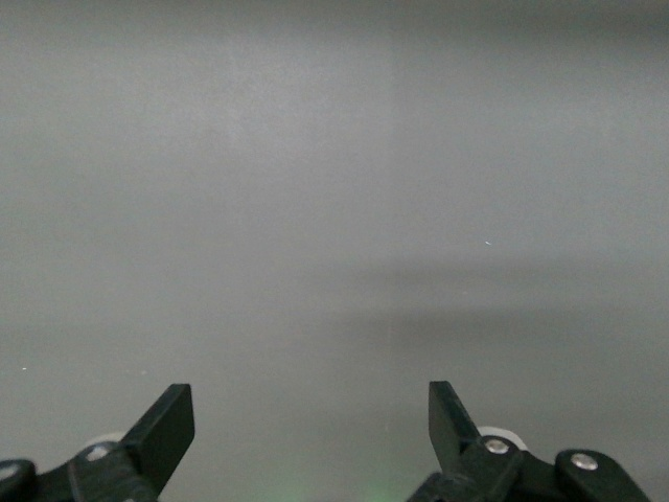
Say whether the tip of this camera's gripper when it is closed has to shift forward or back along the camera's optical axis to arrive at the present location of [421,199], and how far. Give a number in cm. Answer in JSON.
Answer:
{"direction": "forward", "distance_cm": 39.4}

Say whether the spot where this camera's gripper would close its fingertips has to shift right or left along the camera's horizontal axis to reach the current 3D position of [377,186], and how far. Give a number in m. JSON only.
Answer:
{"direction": "right", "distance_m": 0.065}

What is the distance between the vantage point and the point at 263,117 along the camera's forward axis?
539 mm

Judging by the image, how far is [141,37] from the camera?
1.710 feet

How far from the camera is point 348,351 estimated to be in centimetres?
60.6

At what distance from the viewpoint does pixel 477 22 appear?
51.1 centimetres

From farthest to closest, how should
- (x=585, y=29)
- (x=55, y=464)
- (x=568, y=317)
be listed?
(x=55, y=464) > (x=568, y=317) > (x=585, y=29)

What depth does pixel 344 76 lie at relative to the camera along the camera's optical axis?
0.53 meters

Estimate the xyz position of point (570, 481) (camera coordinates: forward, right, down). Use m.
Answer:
(0.092, 0.053, 0.052)

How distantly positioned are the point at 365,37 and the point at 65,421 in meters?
0.73

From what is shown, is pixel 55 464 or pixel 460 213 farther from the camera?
pixel 55 464

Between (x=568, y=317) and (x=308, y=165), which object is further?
(x=568, y=317)

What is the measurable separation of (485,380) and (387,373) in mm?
150

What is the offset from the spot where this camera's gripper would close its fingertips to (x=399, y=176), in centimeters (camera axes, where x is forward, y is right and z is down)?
(38.8, 9.5, -17.0)

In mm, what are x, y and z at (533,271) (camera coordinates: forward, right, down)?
(577, 280, 23)

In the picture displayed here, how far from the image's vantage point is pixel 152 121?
543 millimetres

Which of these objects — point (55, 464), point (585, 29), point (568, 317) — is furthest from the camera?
point (55, 464)

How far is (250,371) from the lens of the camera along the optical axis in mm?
615

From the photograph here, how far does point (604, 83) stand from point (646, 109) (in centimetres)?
6.7

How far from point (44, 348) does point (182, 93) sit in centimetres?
43.9

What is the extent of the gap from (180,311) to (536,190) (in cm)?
53.6

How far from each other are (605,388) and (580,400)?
0.04m

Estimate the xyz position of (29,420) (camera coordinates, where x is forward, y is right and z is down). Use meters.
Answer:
(0.639, -0.490, 0.263)

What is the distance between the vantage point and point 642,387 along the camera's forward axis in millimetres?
611

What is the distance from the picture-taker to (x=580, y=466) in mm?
95

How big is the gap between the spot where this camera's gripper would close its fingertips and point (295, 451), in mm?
542
